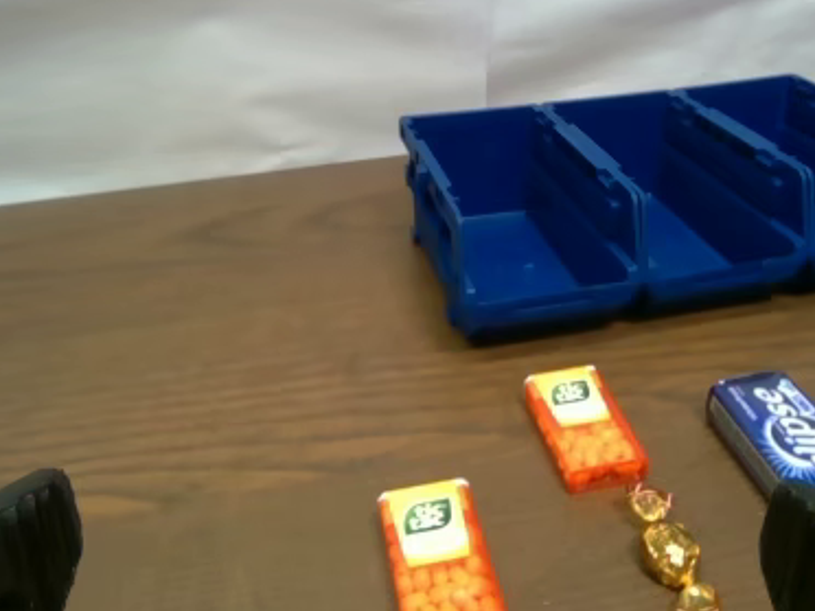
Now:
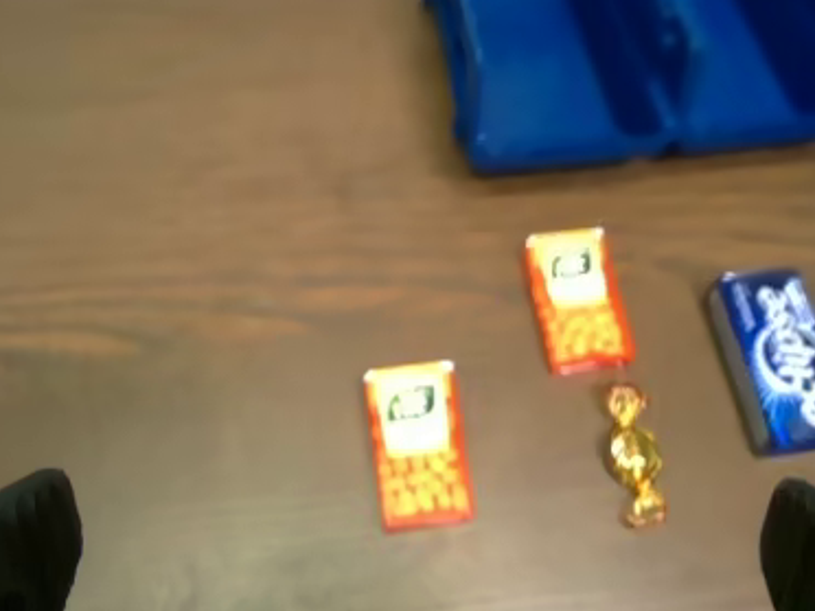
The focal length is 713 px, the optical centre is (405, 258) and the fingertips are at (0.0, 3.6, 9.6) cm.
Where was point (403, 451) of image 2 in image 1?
[423, 561]
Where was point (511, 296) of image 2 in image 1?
[519, 432]
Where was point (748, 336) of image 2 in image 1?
[753, 426]
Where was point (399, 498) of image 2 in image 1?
out of view
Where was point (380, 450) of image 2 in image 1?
[399, 565]
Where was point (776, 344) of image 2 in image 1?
[784, 429]
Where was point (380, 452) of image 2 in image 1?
[399, 567]
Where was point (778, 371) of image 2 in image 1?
[793, 450]
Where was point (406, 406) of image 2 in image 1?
[423, 519]
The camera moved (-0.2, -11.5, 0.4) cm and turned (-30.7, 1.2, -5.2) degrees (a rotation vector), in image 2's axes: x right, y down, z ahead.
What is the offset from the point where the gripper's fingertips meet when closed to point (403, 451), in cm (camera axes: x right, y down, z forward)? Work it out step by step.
In image 1: (423, 561)
Lens distortion: small
With the camera's turn undone = (423, 561) rotated by (30.7, -1.2, 5.2) degrees = (398, 162)
Shift in y = 162 - 451 = -289 px
Pixels from centre = 162 - 258 = -96 px
Depth = (focal length × move down - pixels from centre × move ahead) / shift = (713 × (-11.5) - (-96) × 0.4) / (-289) = (-8199.5 - (-38.4)) / (-289) = -8161.1 / (-289) = 28.2 cm
Right of the camera = (x - centre x) × depth / focal length = (403 - 405) × 28.2 / 713 = -0.1 cm
Down from the camera = (y - centre y) × depth / focal length = (451 - 258) × 28.2 / 713 = 7.6 cm
Offset = (right, down, depth) - fingertips = (-0.1, 7.6, 28.2) - (0.0, 3.6, 9.6) = (-0.1, 4.0, 18.6) cm
If I closed now, would that point be between the fingertips? no
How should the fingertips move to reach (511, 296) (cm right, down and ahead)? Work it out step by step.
In image 1: (519, 432)
Lens distortion: small
With the camera's turn undone = (519, 432) rotated by (30.7, -1.2, 5.2) degrees = (506, 50)
Shift in y = 50 - 296 = -246 px
Pixels from centre = 50 - 258 = -208 px
Depth = (focal length × move down - pixels from centre × move ahead) / shift = (713 × (-11.5) - (-208) × 0.4) / (-246) = (-8199.5 - (-83.2)) / (-246) = -8116.3 / (-246) = 33.0 cm
Right of the camera = (x - centre x) × depth / focal length = (511 - 405) × 33.0 / 713 = 4.9 cm
Down from the camera = (y - centre y) × depth / focal length = (296 - 258) × 33.0 / 713 = 1.8 cm
Offset = (right, down, depth) - fingertips = (4.9, 1.8, 33.0) - (0.0, 3.6, 9.6) = (4.9, -1.8, 23.4) cm
If I closed now, would that point be between the fingertips? no
